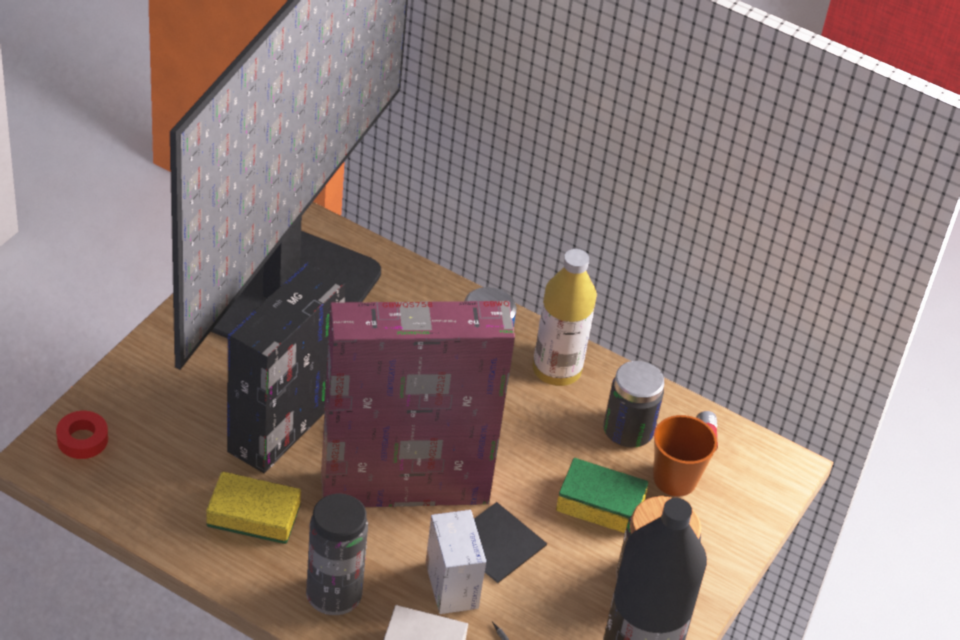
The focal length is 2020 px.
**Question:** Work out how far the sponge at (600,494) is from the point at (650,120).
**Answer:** 0.50 m

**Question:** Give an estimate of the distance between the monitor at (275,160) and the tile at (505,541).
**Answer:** 0.53 m

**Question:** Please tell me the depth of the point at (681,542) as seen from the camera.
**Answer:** 2.08 m

